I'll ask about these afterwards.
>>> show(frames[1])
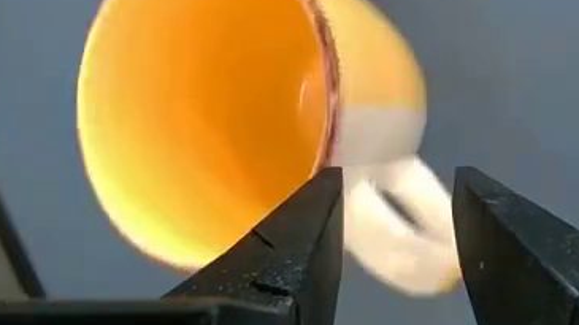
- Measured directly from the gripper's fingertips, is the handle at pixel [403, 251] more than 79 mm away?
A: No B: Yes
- A: No
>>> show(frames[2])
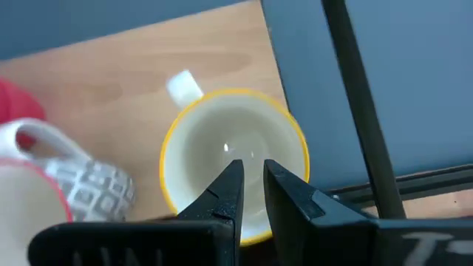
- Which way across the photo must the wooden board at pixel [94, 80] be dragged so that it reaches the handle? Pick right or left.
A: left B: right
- B: right
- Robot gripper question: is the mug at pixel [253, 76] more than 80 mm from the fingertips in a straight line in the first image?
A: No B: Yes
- B: Yes
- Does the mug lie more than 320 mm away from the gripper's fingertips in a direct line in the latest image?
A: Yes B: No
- B: No
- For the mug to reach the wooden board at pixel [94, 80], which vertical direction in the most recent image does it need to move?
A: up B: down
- A: up
